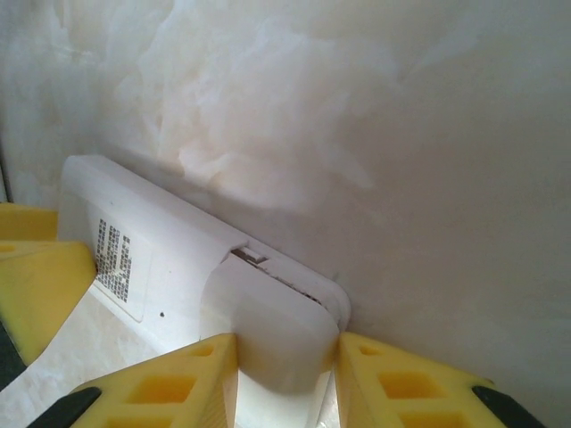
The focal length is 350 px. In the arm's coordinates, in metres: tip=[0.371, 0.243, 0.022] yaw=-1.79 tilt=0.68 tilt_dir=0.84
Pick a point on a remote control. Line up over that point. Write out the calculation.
Remote control: pixel (169, 258)
Where the gripper would land: (288, 350)
Error right in the image ~ -0.039 m
Error up in the image ~ 0.021 m
Image right, in the arm's axes = (cos(yaw), sin(yaw)) = (cos(-1.79), sin(-1.79)) = (-0.217, -0.976)
Image up, in the arm's axes = (-sin(yaw), cos(yaw)) = (0.976, -0.217)
Move = error right * image right + error up * image up = -0.039 * (-0.217, -0.976) + 0.021 * (0.976, -0.217) = (0.029, 0.034) m
Goal = tip + move = (0.371, 0.243) + (0.029, 0.034) = (0.400, 0.277) m
Length of the move = sqrt(0.029**2 + 0.034**2) = 0.045 m
Lined up already (within 0.02 m)? 0.045 >= 0.02, so no
